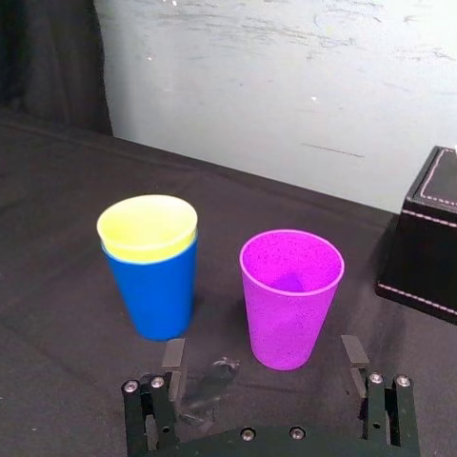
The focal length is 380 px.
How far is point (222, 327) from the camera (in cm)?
29.0
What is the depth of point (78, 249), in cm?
36.9
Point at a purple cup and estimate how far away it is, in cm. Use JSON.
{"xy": [293, 270], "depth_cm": 27.0}
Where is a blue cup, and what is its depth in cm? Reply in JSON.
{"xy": [155, 289], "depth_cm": 23.9}
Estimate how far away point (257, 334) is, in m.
0.246
